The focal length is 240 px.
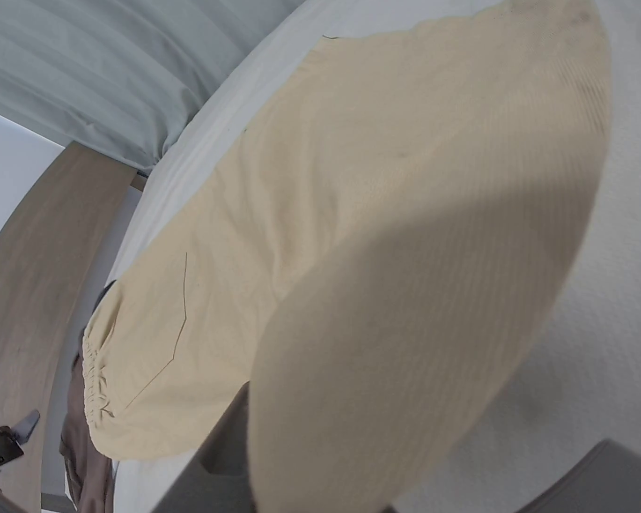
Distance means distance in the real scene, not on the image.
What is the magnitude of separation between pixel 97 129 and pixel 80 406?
124.3 centimetres

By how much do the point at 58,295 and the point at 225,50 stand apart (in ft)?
3.673

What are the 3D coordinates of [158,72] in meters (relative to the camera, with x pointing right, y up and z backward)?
(-0.610, 0.748, -0.679)

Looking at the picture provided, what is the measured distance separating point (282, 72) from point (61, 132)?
1256mm

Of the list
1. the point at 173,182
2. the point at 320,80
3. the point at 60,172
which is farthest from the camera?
the point at 60,172

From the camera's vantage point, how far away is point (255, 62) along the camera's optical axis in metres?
0.507

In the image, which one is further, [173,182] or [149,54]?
[149,54]

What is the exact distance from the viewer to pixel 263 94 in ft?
0.996

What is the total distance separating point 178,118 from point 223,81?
266 millimetres

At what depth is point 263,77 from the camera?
1.184ft

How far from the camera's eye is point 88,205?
72.0cm

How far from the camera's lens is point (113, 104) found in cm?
71.5

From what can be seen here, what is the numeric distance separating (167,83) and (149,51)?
0.156m

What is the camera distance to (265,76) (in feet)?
1.141

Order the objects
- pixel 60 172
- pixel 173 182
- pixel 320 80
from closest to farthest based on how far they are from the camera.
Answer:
pixel 320 80, pixel 173 182, pixel 60 172

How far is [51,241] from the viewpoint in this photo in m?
0.548

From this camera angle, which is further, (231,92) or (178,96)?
(178,96)

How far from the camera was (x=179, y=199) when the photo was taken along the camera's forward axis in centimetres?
36.4

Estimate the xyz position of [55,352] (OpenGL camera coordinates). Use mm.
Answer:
(-810, -314, -442)

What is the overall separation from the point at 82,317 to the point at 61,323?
0.078m

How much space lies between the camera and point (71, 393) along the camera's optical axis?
0.245 m

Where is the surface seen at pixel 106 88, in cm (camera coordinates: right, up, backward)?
(-88.0, 74.2, -64.4)

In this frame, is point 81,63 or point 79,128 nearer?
point 81,63
